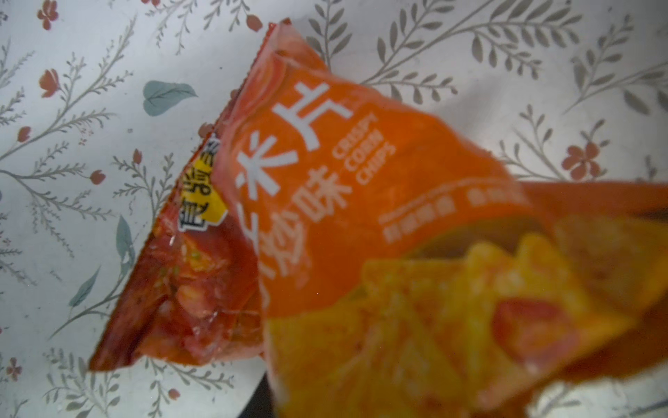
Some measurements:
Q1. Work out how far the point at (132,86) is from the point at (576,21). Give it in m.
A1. 0.204 m.

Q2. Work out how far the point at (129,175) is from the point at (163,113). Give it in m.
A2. 0.035 m.

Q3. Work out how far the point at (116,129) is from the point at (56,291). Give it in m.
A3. 0.090 m.

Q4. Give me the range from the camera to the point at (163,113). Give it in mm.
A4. 121 mm.

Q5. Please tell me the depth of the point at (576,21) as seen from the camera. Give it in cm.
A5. 8.9 cm.

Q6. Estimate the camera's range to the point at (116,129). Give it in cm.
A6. 12.5 cm.

